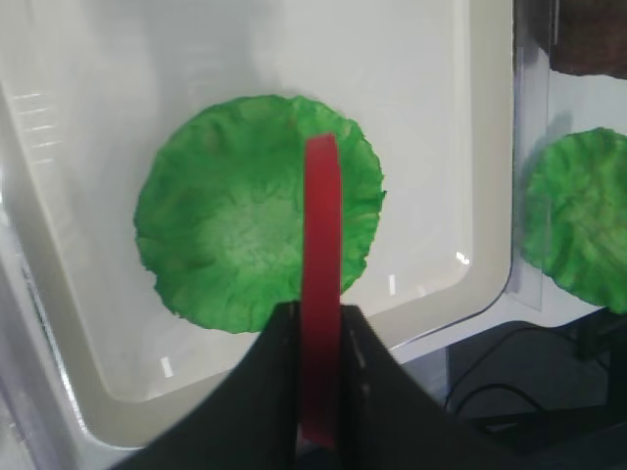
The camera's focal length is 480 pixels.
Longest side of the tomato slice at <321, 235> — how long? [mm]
Around 67 millimeters.

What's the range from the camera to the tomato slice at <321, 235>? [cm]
Around 9.9 centimeters.

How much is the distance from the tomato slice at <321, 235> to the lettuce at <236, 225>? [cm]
Around 13.3 centimeters.

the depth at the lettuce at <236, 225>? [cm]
Around 22.7 centimeters.

